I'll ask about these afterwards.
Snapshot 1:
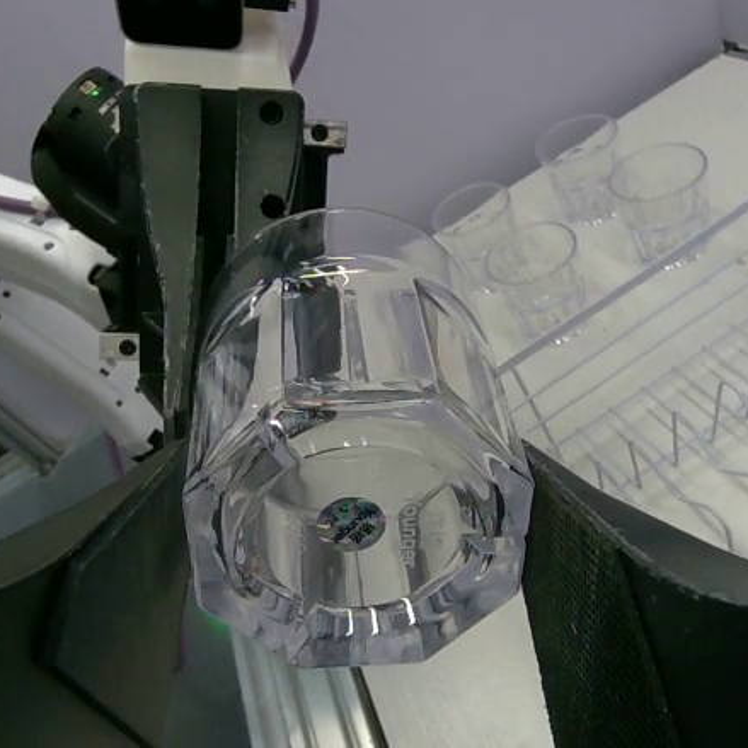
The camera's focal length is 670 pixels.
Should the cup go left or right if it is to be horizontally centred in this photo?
left

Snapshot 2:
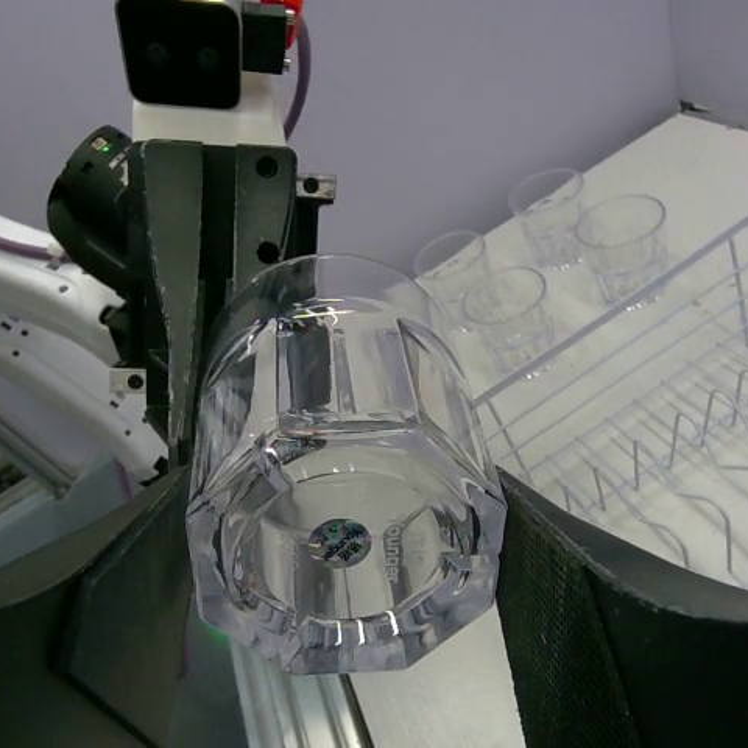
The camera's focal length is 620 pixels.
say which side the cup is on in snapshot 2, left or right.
right

